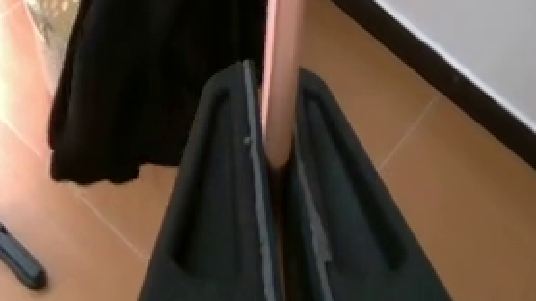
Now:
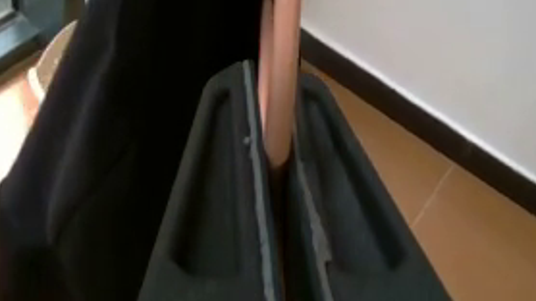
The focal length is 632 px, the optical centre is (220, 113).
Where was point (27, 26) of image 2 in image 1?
out of view
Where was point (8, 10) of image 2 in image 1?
out of view
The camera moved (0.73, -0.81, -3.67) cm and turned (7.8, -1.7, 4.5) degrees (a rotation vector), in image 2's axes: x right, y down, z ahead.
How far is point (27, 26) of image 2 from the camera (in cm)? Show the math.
Same point in image 1: out of view, so can't triangulate
Depth ≈ 152.8 cm
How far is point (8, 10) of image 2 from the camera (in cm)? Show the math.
Same point in image 1: out of view, so can't triangulate
Depth ≈ 152.6 cm
